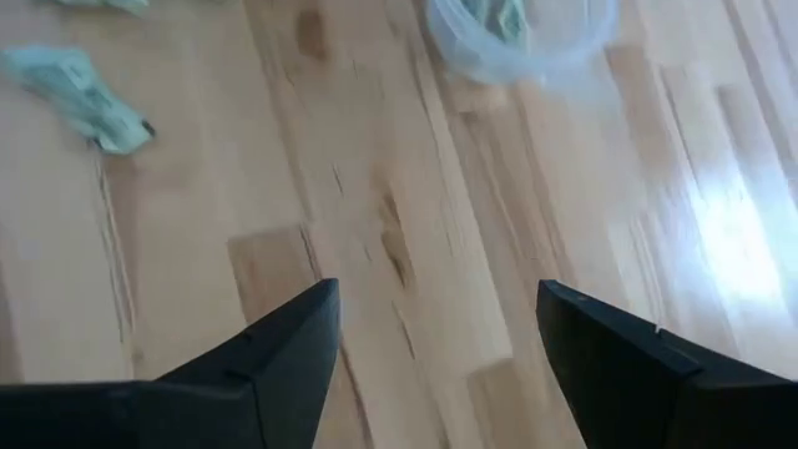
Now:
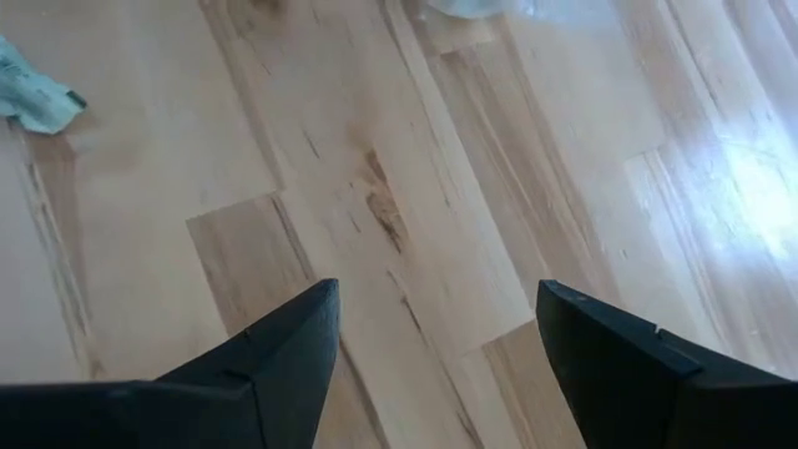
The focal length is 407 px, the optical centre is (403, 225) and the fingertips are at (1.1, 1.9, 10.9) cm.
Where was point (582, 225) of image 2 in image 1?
[565, 278]
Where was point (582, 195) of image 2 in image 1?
[569, 252]
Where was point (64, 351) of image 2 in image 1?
[114, 346]
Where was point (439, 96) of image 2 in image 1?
[454, 150]
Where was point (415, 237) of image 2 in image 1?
[418, 273]
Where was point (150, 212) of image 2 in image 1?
[196, 231]
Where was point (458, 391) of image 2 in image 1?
[440, 412]
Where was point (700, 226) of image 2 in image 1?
[669, 290]
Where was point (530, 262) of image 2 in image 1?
[515, 303]
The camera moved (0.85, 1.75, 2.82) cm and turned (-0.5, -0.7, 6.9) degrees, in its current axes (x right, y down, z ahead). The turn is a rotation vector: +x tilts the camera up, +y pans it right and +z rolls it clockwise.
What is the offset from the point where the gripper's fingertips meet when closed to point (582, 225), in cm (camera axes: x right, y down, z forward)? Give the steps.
In image 1: (565, 278)
Lens distortion: small
With the camera's turn undone = (565, 278) rotated by (0.5, 0.7, -6.9) degrees = (576, 254)
Shift in y = 254 - 225 = 29 px
Pixels from centre = 254 - 225 = 29 px
Depth = (focal length × move down - pixels from centre × move ahead) / shift = (407 × 1.75 - 29 × 2.82) / 29 = (712.25 - 81.78) / 29 = 630.47 / 29 = 21.7 cm
Right of the camera = (x - centre x) × depth / focal length = (582 - 403) × 21.7 / 407 = 9.5 cm
Down from the camera = (y - centre y) × depth / focal length = (225 - 225) × 21.7 / 407 = 0.0 cm
From the fingertips = (right, down, depth) - fingertips = (9.5, 0.0, 21.7) - (1.1, 1.9, 10.9) = (8.4, -1.9, 10.8) cm
Would the fingertips close on that exact spot? no
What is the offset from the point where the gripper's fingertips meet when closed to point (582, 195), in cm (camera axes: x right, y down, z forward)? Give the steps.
In image 1: (569, 252)
Lens distortion: small
With the camera's turn undone = (569, 252) rotated by (0.5, 0.7, -6.9) degrees = (577, 228)
Shift in y = 228 - 195 = 33 px
Pixels from centre = 228 - 225 = 3 px
Depth = (focal length × move down - pixels from centre × move ahead) / shift = (407 × 1.75 - 3 × 2.82) / 33 = (712.25 - 8.46) / 33 = 703.79 / 33 = 21.3 cm
Right of the camera = (x - centre x) × depth / focal length = (582 - 403) × 21.3 / 407 = 9.4 cm
Down from the camera = (y - centre y) × depth / focal length = (195 - 225) × 21.3 / 407 = -1.6 cm
From the fingertips = (right, down, depth) - fingertips = (9.4, -1.6, 21.3) - (1.1, 1.9, 10.9) = (8.3, -3.5, 10.4) cm
Would the fingertips close on that exact spot? no
